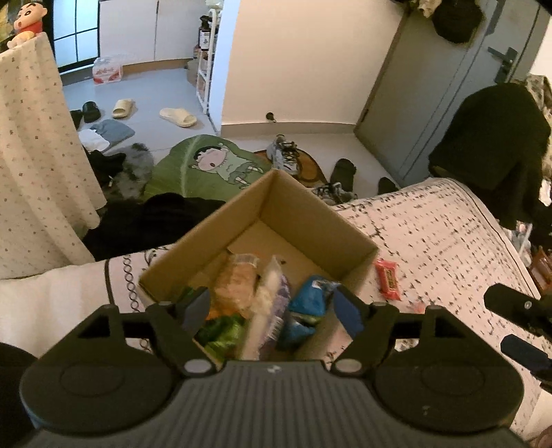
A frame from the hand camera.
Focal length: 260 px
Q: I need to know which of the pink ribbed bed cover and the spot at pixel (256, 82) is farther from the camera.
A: can't see any pink ribbed bed cover
Q: Point to a red candy bar.
A: (388, 279)
Q: Locate the blue packet with one point.
A: (311, 300)
Q: Hey, which is nearer the camera, the spot at pixel (313, 100) or the spot at pixel (432, 268)?
A: the spot at pixel (432, 268)
Q: What's the camera's distance to the green cartoon rug? A rough figure will do. Don't use digits.
A: one thousand ninety-one millimetres
